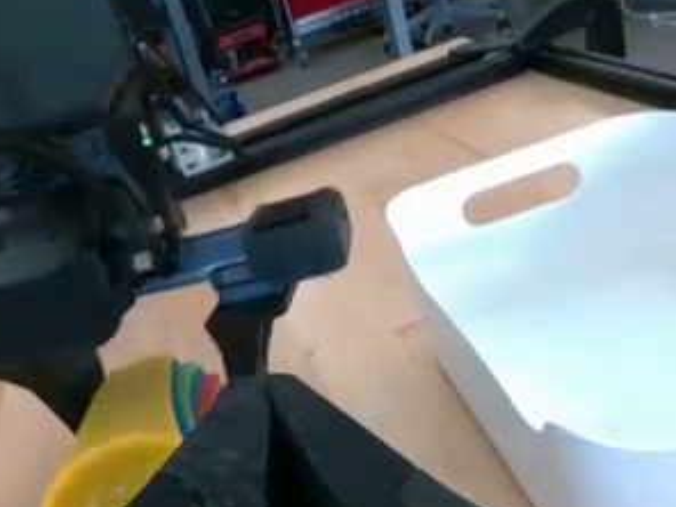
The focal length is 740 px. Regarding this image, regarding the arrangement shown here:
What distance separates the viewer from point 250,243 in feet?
0.825

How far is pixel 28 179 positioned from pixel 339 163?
42.5 centimetres

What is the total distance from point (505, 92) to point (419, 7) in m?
3.224

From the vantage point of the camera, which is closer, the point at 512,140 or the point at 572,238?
the point at 572,238

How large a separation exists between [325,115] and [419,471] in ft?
2.118

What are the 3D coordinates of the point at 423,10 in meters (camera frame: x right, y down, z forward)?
(0.384, -1.159, 3.718)

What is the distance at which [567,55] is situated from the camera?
0.675 metres

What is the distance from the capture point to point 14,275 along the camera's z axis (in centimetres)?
20.8

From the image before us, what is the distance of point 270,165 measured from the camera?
2.174ft

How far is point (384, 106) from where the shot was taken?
68.3 cm

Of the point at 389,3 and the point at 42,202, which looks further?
the point at 389,3

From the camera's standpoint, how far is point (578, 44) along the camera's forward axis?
2.299 ft

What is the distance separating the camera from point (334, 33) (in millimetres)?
3857

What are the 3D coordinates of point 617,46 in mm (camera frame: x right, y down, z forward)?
(238, -180, 714)

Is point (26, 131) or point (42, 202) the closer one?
point (26, 131)

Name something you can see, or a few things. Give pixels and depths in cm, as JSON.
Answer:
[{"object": "basket", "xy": [661, 298], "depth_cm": 37.1}, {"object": "table", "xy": [332, 343], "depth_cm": 40.5}]

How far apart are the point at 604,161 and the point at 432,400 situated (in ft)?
0.454

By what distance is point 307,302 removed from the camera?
0.450 m
